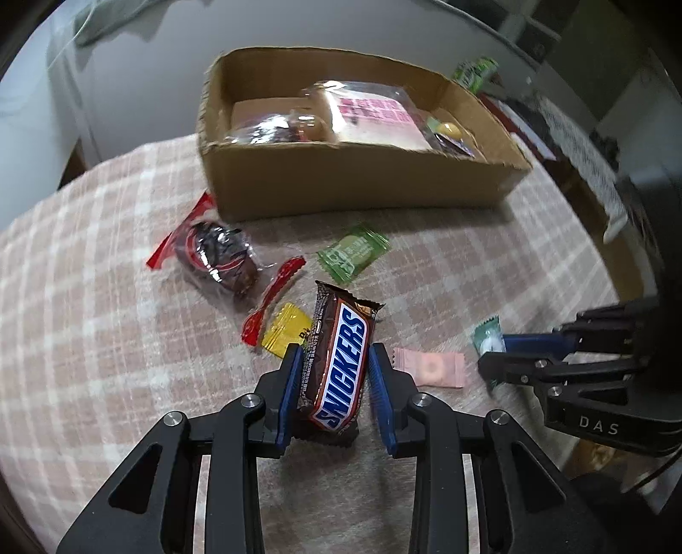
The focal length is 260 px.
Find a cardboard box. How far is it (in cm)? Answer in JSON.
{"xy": [254, 181], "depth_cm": 12.5}
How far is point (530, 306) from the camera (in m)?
0.184
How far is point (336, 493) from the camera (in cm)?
10.5
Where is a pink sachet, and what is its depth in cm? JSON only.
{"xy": [429, 368], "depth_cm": 14.1}
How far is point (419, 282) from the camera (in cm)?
16.9
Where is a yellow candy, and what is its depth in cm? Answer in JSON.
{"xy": [292, 324], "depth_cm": 13.7}
